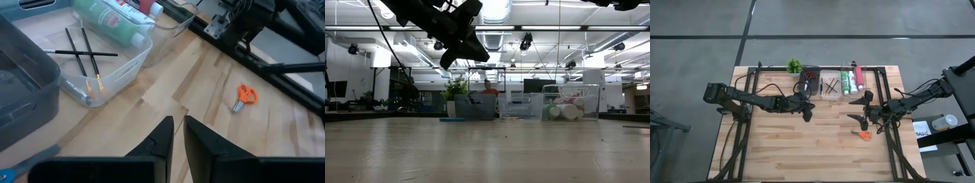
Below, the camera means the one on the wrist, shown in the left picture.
jaw tips to the grey bin seen at column 21, row 91 forward along the approach axis (cm):
12.5
lateral move to align with the grey bin seen at column 21, row 91 (cm; use signs: + is right):
-21.7
